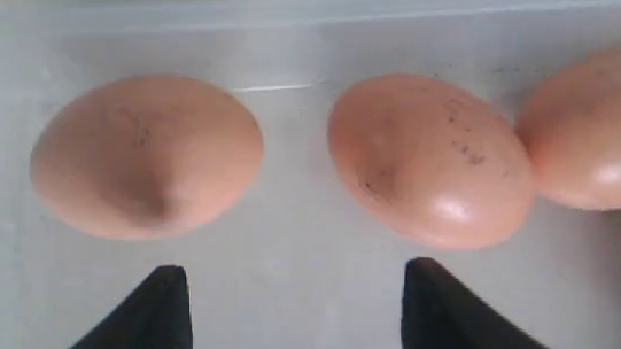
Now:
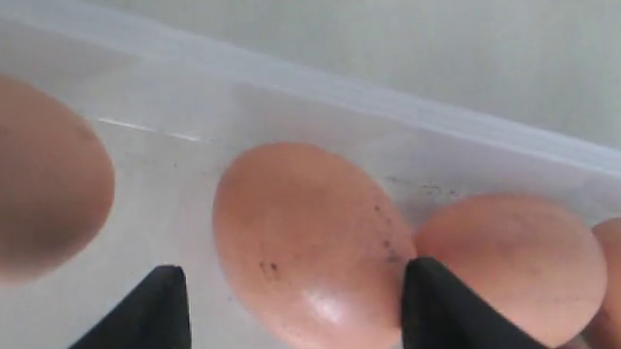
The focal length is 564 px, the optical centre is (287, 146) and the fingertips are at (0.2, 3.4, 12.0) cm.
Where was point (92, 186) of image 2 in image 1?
[245, 139]
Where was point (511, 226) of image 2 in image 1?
[596, 85]
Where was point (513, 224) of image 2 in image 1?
[599, 82]
